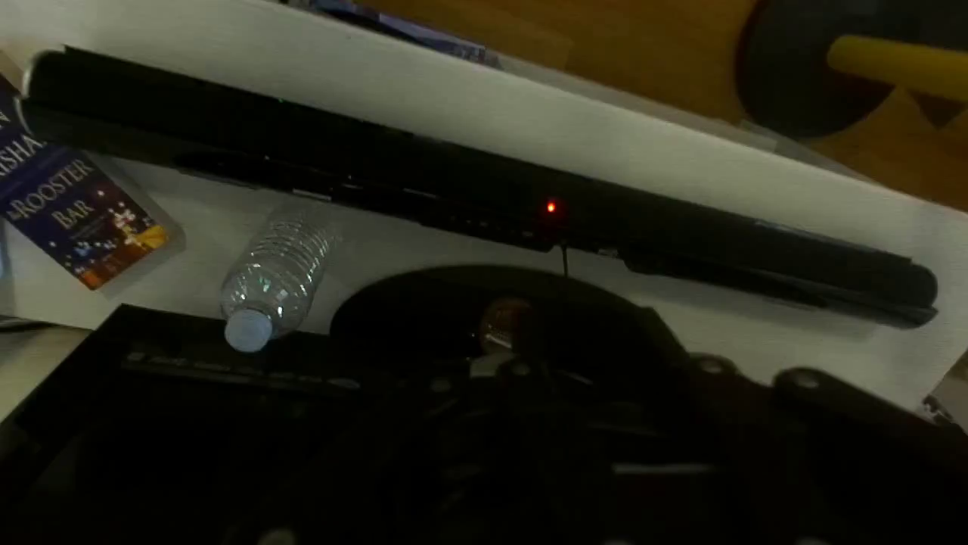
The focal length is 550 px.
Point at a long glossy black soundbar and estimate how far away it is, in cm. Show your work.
Location: (423, 175)
Endpoints: (28, 86), (932, 305)
Size in pixels = sqrt((932 - 28)^2 + (305 - 86)^2) = 930 px
Real size ≈ 84.4 cm
Distance from the camera = focal length * real size / size in pixels = 550 * 84.4 / 930 = 49.9 cm
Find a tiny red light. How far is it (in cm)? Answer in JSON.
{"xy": [550, 207], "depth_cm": 47.4}
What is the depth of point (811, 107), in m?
1.08
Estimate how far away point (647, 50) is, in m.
1.05
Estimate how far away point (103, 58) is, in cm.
44.4
